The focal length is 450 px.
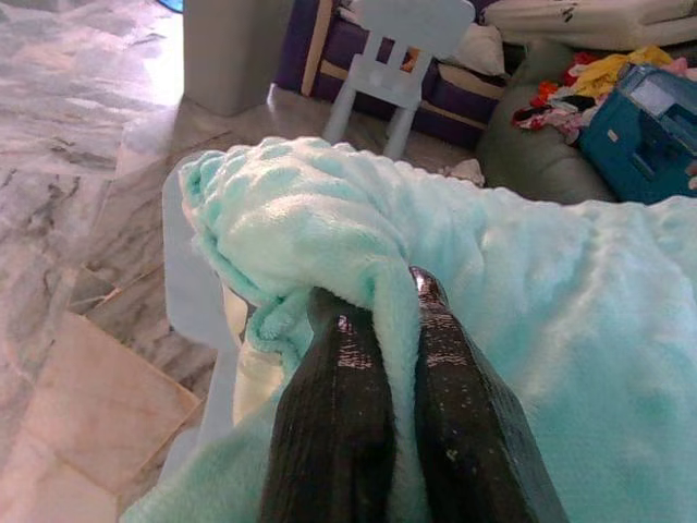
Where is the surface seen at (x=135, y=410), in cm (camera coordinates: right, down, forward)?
(-41.8, 28.3, 85.0)

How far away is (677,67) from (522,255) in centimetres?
154.4

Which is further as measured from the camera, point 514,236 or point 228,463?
point 514,236

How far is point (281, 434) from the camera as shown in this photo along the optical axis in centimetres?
6.1

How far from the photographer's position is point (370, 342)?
6.8cm

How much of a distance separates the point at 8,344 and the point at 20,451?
22.3cm

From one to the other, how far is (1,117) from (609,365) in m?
1.67

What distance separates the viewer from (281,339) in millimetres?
114

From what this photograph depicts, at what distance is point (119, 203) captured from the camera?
119.7 cm

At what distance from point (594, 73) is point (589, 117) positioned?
0.29 meters

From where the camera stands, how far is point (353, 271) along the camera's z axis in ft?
0.26

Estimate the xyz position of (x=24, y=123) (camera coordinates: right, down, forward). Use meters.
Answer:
(-0.969, -0.413, 1.301)

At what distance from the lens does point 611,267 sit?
0.15 meters

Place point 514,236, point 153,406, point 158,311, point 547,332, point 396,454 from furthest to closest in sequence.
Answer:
1. point 158,311
2. point 153,406
3. point 514,236
4. point 547,332
5. point 396,454

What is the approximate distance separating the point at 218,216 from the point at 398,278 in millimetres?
78

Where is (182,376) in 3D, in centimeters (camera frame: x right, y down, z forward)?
(-35.4, 23.6, 92.0)

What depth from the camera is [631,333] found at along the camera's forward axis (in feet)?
0.40

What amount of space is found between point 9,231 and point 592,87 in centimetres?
172.2

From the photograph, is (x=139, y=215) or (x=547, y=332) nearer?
(x=547, y=332)

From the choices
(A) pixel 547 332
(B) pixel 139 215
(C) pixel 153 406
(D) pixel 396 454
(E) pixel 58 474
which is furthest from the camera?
(B) pixel 139 215

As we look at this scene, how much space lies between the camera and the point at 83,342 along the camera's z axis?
0.91 metres

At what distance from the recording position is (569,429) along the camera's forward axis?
96 mm

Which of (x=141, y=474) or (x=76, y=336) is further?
(x=76, y=336)
